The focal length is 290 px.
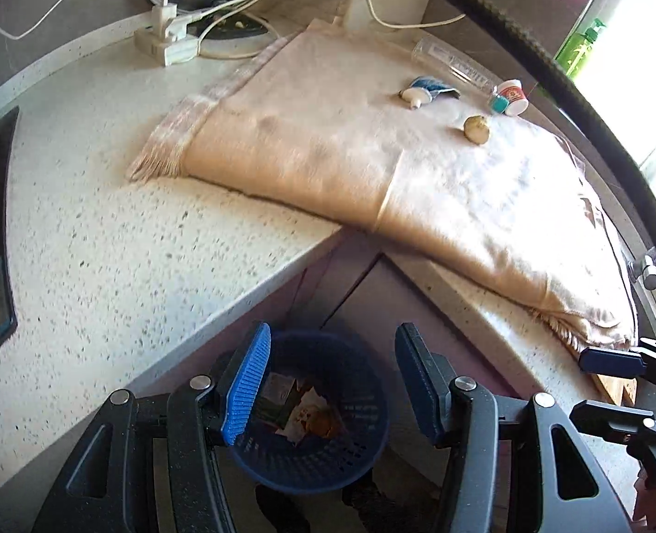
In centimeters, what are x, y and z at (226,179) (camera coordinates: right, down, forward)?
(-7.1, -6.0, 18.5)

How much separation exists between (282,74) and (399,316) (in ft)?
1.026

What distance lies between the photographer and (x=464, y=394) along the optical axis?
0.071 meters

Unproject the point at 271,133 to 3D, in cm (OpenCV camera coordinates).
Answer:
(-4.3, -9.9, 19.5)

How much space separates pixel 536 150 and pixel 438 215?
36.2 cm

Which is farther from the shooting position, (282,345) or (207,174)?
(282,345)

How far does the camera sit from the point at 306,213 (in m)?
0.202

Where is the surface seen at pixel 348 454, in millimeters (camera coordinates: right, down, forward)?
(32, 310, 395)

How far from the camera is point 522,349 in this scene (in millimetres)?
193

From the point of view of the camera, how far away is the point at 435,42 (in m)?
0.513

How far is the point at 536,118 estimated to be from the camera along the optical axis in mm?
461

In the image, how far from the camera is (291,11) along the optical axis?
0.421 metres

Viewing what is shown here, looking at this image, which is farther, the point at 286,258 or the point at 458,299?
the point at 458,299

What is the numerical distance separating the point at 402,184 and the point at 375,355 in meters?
0.311

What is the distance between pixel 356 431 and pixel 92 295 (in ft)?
1.483

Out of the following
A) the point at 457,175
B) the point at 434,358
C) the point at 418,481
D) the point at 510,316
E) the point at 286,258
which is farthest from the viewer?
the point at 418,481

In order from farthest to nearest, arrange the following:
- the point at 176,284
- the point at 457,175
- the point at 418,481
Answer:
1. the point at 418,481
2. the point at 457,175
3. the point at 176,284

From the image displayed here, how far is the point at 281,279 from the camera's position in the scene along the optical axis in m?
0.189

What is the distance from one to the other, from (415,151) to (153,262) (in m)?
0.241

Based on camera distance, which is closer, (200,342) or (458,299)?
(200,342)

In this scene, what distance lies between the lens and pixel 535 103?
0.450 metres

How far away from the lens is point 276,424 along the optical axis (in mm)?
496

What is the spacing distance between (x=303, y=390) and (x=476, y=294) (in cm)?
43.6
